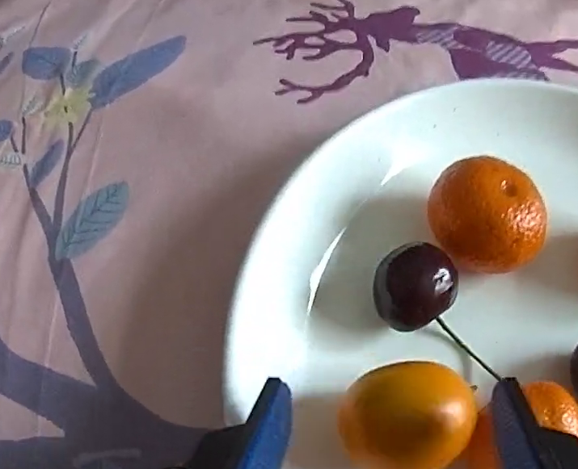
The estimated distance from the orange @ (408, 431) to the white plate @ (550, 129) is 0.16 meters.
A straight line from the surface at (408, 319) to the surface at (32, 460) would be 0.15 meters long.
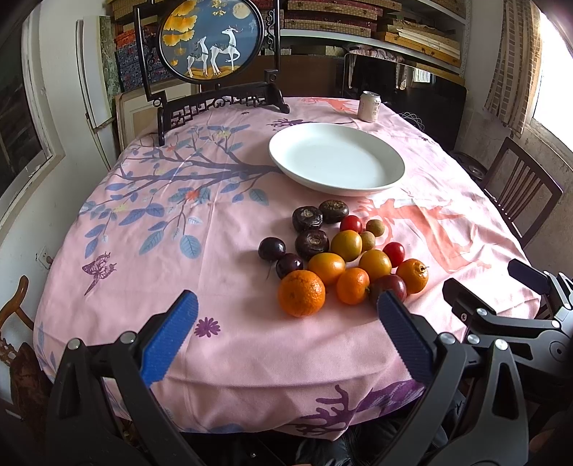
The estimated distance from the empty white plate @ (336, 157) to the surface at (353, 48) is 1.25 meters.
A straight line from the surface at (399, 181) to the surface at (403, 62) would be 1.48 meters long.
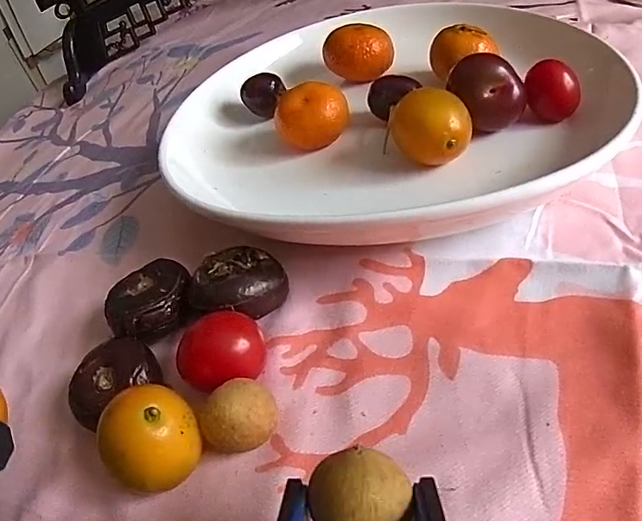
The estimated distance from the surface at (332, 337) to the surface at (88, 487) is 0.11 meters.
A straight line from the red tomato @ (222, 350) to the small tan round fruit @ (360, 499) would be 0.09 meters long.
